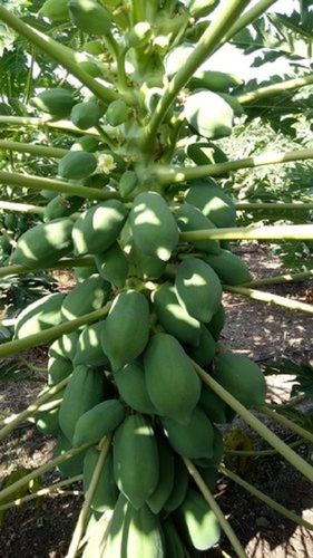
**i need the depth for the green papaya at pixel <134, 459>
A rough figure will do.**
151 cm.

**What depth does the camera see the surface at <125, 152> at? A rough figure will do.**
166 cm.

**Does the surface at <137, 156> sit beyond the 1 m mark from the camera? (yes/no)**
Yes.

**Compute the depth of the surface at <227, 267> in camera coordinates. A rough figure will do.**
163 cm.

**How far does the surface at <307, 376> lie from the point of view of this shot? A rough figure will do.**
197 cm.

